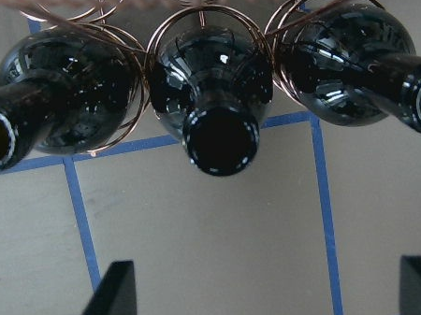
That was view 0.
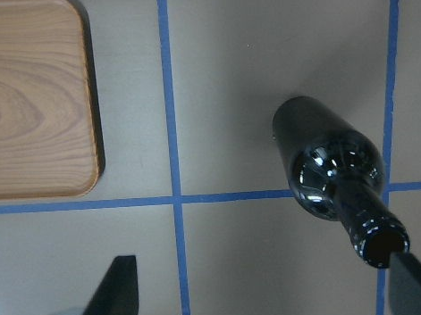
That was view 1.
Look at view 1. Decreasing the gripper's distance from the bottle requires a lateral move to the right.
